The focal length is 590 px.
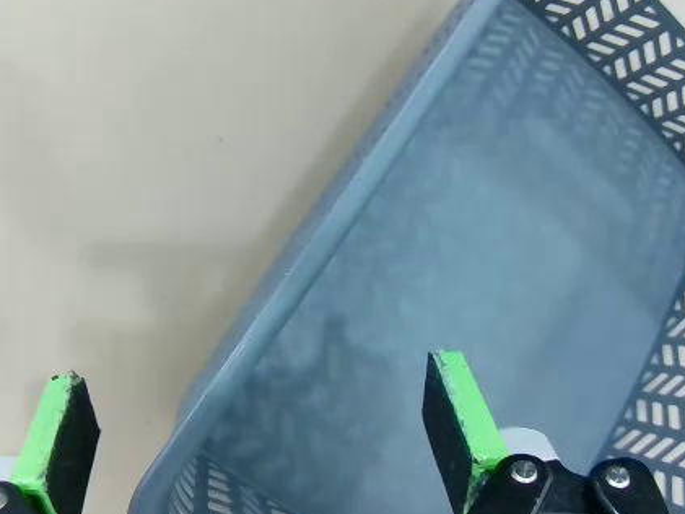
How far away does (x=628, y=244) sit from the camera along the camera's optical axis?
12.00 inches

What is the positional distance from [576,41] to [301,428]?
24.8 cm

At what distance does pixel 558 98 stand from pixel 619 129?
45 mm

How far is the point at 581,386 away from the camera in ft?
0.954

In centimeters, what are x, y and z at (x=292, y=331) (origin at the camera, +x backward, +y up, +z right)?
(-25.0, -3.2, -2.1)

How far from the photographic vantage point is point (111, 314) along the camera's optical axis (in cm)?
23.3

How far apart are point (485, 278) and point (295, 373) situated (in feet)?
0.328

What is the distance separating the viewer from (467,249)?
276 mm

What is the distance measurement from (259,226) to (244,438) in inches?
3.59

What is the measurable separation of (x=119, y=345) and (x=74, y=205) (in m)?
0.062

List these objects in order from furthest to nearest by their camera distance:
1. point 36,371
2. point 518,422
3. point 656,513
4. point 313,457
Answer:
1. point 518,422
2. point 313,457
3. point 36,371
4. point 656,513

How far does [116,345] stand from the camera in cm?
23.3

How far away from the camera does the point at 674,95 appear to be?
28.5 cm

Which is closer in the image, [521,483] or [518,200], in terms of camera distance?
[521,483]

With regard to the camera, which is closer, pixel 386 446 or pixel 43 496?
pixel 43 496

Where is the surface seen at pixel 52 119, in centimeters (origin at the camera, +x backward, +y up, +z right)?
(-23.0, 5.9, -12.5)

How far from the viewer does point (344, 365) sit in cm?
25.5

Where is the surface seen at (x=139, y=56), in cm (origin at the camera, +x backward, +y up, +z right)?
(-24.2, 8.9, -9.0)

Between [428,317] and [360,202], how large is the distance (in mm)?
144

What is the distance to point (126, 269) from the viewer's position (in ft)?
0.774

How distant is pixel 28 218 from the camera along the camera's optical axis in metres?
0.225

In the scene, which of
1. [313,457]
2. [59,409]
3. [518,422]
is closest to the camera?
[59,409]

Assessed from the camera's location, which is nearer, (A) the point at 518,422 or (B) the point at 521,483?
(B) the point at 521,483
